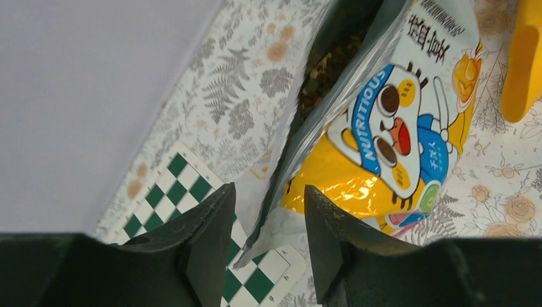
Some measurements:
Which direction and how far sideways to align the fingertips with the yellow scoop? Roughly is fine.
Close to 11 inches to the right.
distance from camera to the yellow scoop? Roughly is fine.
I'd say 12 inches.
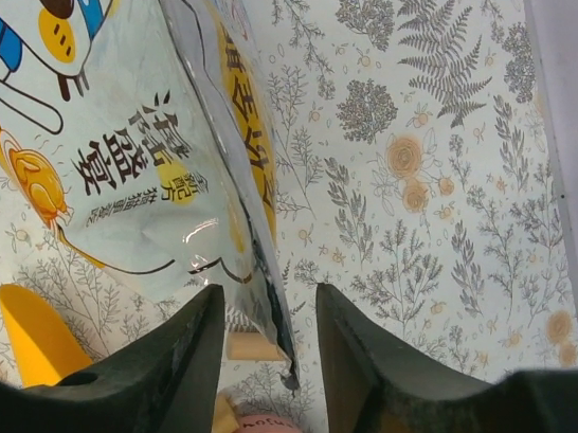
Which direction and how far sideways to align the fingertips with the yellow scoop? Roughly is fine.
Close to 6 inches to the left.
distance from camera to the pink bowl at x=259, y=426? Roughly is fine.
I'd say 15 inches.
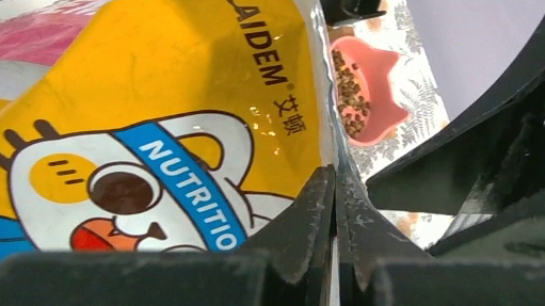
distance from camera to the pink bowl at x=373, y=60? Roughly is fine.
I'd say 22 inches.
